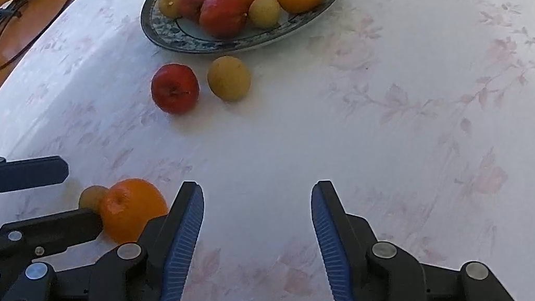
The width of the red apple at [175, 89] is 3.1 centimeters.
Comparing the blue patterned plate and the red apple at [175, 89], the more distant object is the blue patterned plate.
